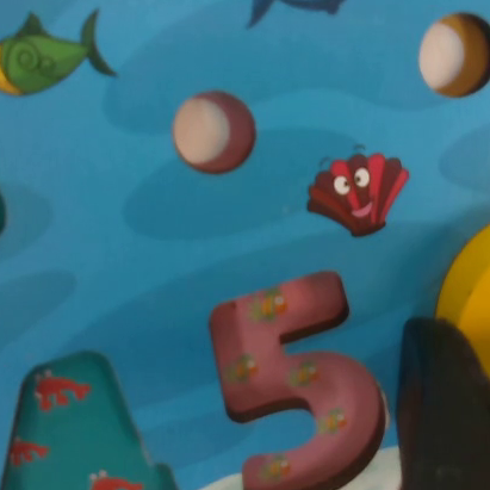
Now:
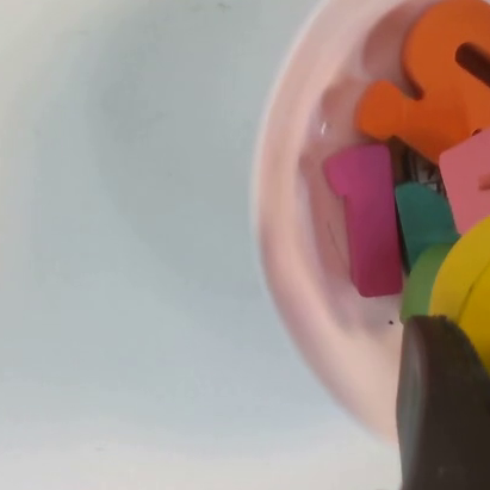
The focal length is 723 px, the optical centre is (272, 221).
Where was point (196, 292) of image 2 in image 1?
out of view
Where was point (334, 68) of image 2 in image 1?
out of view
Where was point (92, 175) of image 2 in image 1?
out of view
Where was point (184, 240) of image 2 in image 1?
out of view
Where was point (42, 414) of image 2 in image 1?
out of view
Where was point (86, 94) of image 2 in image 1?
out of view
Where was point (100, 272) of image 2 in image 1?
out of view
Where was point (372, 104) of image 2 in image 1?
out of view
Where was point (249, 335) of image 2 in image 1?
out of view
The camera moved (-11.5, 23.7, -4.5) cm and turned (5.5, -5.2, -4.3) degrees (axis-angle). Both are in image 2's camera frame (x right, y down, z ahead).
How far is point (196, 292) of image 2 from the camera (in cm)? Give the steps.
In image 1: out of view, so can't triangulate
Depth by eye ≈ 19.3 cm
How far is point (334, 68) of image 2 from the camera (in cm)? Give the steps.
In image 1: out of view, so can't triangulate
Depth by eye ≈ 17.1 cm
